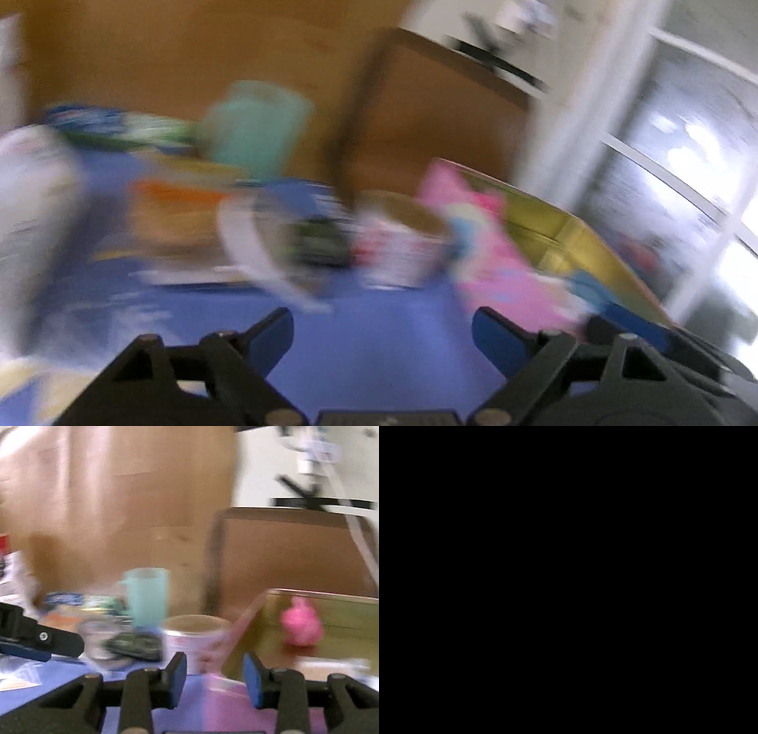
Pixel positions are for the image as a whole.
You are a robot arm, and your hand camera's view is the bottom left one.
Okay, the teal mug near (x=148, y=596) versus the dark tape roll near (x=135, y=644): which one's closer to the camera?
The nearer one is the dark tape roll.

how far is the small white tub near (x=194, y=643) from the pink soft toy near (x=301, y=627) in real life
0.165 metres

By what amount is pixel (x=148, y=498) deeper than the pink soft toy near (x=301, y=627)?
I'd say 0.208 metres.

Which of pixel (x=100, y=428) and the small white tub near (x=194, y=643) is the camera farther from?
That would be pixel (x=100, y=428).

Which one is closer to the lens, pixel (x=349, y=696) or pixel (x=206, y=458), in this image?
The closer one is pixel (x=349, y=696).

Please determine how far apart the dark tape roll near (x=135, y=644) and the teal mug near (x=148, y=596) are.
Around 0.159 metres, point to point.

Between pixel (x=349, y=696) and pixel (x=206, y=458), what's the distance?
About 0.539 metres apart.

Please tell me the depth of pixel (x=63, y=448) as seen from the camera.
Close to 0.583 metres.

